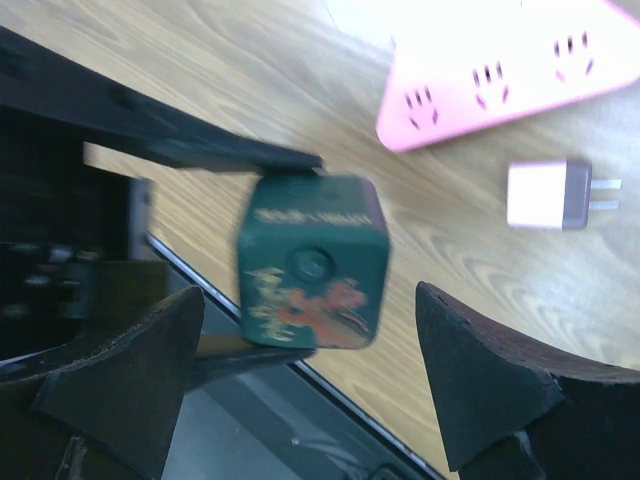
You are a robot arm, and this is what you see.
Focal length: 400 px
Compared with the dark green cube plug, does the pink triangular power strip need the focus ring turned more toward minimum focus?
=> No
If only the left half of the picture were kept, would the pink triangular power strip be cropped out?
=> Yes
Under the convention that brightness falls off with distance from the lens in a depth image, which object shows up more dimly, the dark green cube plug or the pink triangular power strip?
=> The pink triangular power strip
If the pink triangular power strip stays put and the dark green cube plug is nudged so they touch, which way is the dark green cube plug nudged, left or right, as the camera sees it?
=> Right
